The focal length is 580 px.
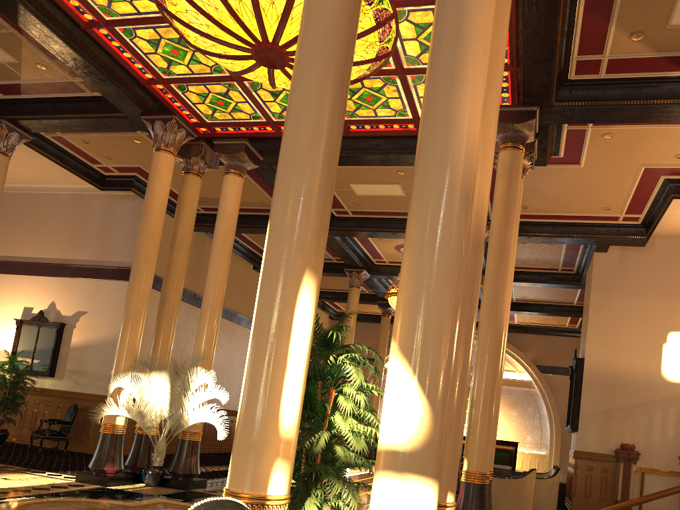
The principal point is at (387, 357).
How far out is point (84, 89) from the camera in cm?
934

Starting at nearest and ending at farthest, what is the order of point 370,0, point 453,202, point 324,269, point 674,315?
1. point 453,202
2. point 370,0
3. point 674,315
4. point 324,269

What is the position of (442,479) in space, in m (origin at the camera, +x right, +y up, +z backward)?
(0.37, -0.77, -3.66)

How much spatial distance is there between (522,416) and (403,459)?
71.9 feet

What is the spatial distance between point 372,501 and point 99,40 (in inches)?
322

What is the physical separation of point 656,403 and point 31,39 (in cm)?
1307

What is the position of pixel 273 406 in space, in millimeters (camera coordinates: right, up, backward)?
(-599, -259, -3098)

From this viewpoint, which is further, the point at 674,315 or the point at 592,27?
the point at 674,315

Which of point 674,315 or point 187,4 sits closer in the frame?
point 187,4

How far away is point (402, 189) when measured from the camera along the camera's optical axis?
11855 mm

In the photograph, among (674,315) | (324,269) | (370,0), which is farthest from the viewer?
(324,269)

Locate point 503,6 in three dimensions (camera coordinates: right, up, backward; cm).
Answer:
(80, 248, -407)

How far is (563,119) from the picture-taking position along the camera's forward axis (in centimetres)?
812

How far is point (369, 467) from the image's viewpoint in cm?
374

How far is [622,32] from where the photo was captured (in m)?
6.74

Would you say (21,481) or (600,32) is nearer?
(600,32)

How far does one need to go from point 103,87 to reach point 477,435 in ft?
24.9

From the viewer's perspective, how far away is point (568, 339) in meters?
24.1

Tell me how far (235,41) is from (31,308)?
10.1m

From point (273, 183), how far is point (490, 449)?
7193 millimetres

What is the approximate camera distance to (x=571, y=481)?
1300 cm

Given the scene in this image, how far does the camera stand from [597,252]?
43.6 feet

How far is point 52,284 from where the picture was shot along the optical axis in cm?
1392
